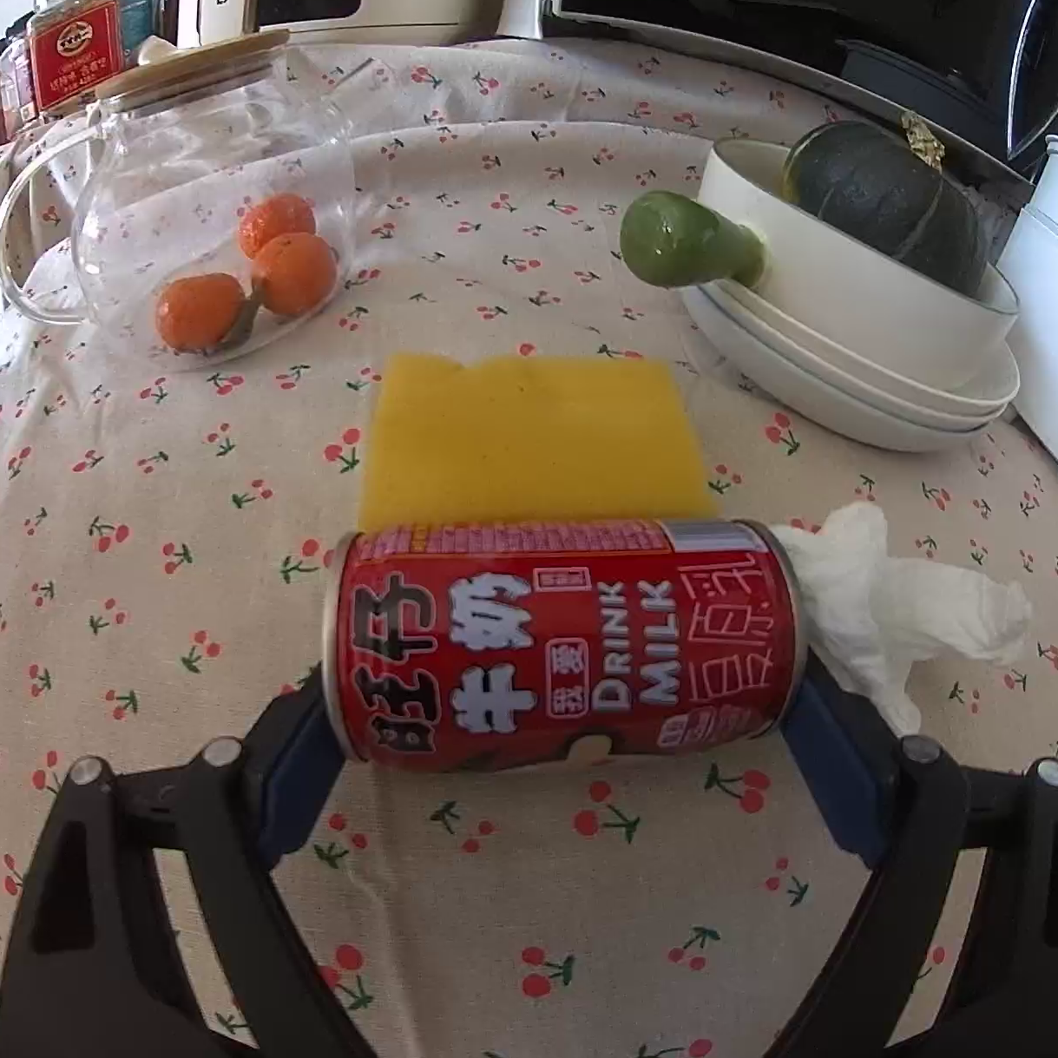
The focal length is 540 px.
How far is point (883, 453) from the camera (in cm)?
18.9
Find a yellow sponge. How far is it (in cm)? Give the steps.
Position in the image: (502, 436)
Edge pixels: (366, 442), (691, 431)
Apparent size = √((691 − 366)² + (442 − 431)²) = 325 px
Actual size ≈ 8.5 cm
Depth = focal length × actual size ÷ apparent size = 540 × 8.5 ÷ 325 = 14.1 cm
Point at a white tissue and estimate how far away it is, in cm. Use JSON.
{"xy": [878, 612], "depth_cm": 10.3}
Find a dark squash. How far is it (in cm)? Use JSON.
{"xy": [850, 174], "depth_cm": 15.4}
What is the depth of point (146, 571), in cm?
12.1
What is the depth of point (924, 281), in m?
0.129
